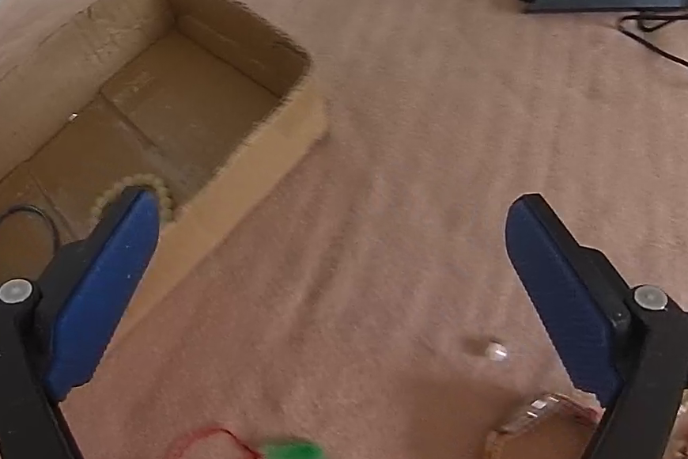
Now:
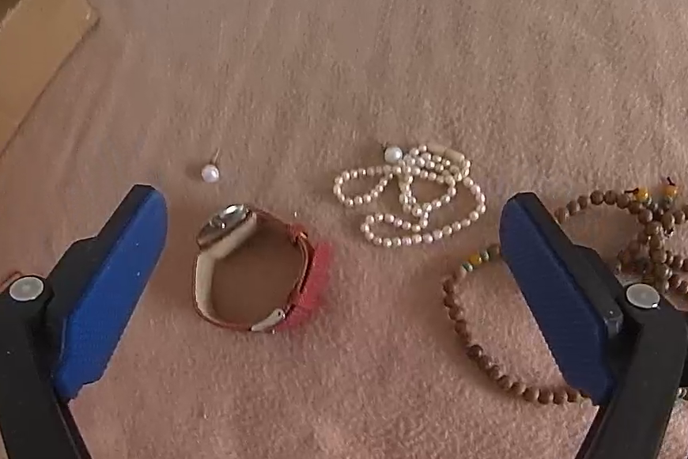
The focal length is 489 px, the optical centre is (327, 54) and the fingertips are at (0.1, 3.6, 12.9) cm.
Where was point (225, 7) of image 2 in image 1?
[495, 160]
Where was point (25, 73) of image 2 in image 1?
[246, 191]
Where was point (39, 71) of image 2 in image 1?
[260, 189]
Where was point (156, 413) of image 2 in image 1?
out of view
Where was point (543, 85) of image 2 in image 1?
out of view
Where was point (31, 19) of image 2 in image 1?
[273, 131]
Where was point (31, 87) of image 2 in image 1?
[242, 204]
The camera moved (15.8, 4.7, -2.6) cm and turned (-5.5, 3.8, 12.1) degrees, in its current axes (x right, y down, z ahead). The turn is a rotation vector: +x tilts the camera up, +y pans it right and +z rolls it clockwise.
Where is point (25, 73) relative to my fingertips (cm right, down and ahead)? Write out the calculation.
Match in image 1: (246, 191)
Lens distortion: too large to triangulate
Estimated depth ≈ 28.7 cm
Right of the camera ≈ -20.6 cm
Down from the camera ≈ 1.3 cm
From the fingertips = (right, down, depth) − fingertips = (-20.6, 1.3, 28.7) − (0.1, 3.6, 12.9) = (-20.7, -2.3, 15.8) cm
Would closing now pinch that exact spot? no
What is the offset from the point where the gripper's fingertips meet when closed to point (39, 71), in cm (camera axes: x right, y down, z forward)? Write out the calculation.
Match in image 1: (260, 189)
Lens distortion: too large to triangulate
Estimated depth ≈ 29.7 cm
Right of the camera ≈ -20.0 cm
Down from the camera ≈ 1.2 cm
From the fingertips = (right, down, depth) − fingertips = (-20.0, 1.2, 29.7) − (0.1, 3.6, 12.9) = (-20.1, -2.4, 16.8) cm
Would closing now pinch that exact spot? no
